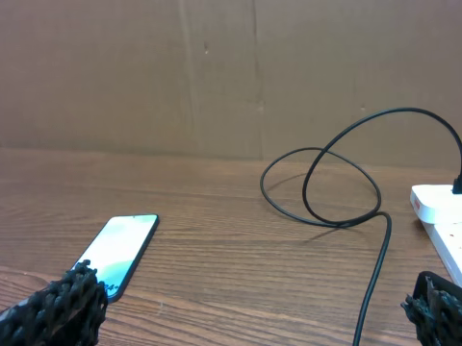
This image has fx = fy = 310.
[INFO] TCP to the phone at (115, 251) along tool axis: 0.242 meters.
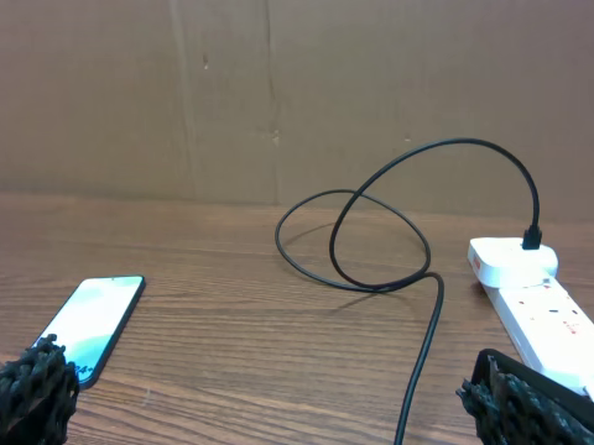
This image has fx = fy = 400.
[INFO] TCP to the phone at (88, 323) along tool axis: 0.242 meters.
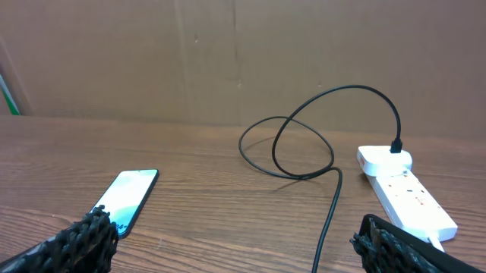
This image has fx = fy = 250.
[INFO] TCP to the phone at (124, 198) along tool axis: 0.242 meters.
